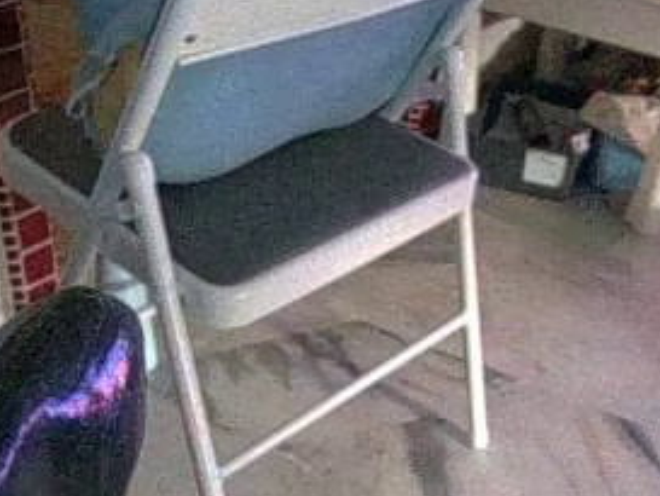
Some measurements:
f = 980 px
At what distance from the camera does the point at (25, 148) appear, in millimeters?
approx. 972 millimeters
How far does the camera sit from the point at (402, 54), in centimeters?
approx. 102.4 centimeters
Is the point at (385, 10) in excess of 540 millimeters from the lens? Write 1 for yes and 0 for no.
1
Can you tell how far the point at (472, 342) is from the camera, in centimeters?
approx. 115.8 centimeters
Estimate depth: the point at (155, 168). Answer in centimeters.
approx. 84.3 centimeters
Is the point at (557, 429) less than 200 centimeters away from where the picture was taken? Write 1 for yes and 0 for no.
1
